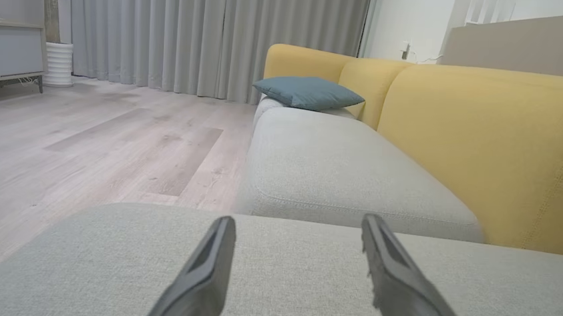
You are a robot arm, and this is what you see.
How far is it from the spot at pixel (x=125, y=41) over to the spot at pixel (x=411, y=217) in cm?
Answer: 376.4 centimeters
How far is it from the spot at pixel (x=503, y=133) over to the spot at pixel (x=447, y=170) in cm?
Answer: 22.4 centimeters
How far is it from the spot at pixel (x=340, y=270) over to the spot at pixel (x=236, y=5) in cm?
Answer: 365.4 centimeters
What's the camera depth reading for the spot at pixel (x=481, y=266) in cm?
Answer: 42.4 centimeters
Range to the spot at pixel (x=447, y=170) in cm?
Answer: 96.8 centimeters
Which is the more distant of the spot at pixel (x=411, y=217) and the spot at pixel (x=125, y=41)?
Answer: the spot at pixel (x=125, y=41)
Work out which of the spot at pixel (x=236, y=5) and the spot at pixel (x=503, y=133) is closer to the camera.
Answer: the spot at pixel (x=503, y=133)
